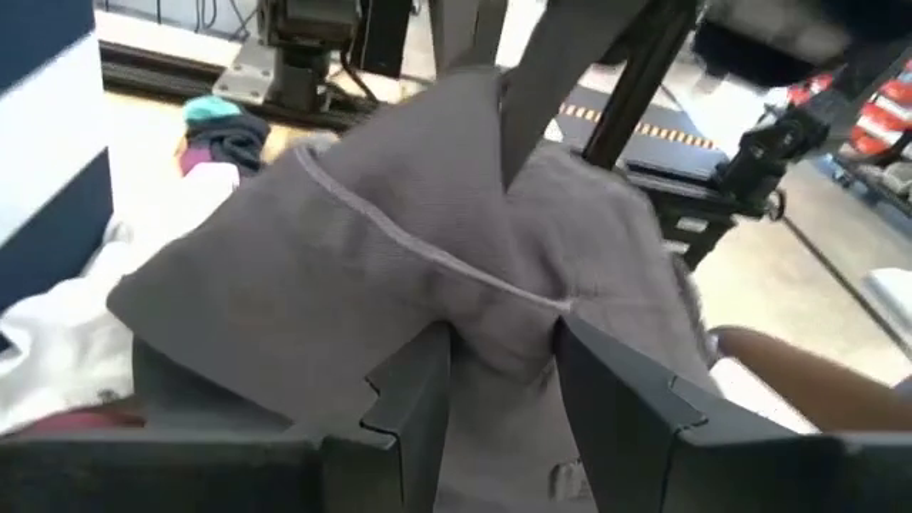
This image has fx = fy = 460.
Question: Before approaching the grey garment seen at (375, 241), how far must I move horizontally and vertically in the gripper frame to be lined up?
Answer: Left: 3.0 centimeters, up: 2.3 centimeters

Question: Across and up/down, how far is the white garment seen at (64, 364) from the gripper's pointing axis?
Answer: Left: 20.6 centimeters, down: 6.9 centimeters

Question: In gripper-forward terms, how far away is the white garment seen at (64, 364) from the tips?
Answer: 9.8 centimeters

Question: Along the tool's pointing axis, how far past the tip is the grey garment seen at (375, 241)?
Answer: 0.7 centimeters

